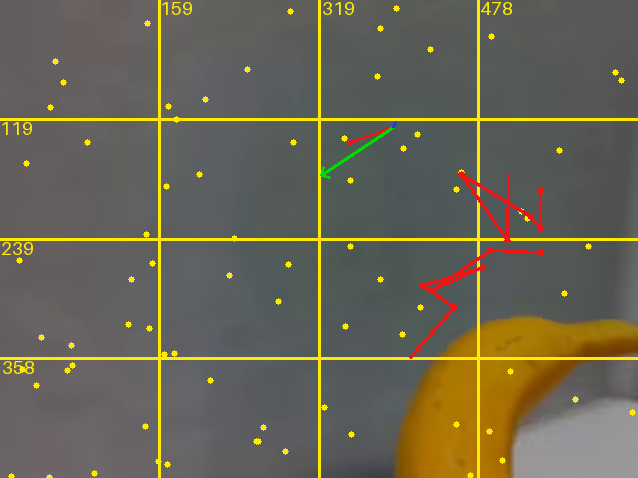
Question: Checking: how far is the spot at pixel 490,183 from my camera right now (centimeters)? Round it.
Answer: 67 centimetres

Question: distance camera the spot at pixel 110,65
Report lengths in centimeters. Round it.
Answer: 43 centimetres

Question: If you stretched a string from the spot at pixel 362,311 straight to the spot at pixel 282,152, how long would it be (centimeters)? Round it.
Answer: 17 centimetres

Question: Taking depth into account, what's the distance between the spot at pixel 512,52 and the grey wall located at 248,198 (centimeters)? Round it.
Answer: 36 centimetres

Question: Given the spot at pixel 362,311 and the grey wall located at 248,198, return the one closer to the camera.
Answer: the grey wall located at 248,198

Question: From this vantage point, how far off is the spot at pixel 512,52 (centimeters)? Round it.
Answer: 67 centimetres

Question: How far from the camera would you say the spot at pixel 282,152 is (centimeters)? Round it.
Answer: 51 centimetres

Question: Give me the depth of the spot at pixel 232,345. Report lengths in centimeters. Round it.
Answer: 51 centimetres

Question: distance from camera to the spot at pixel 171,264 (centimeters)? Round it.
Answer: 46 centimetres

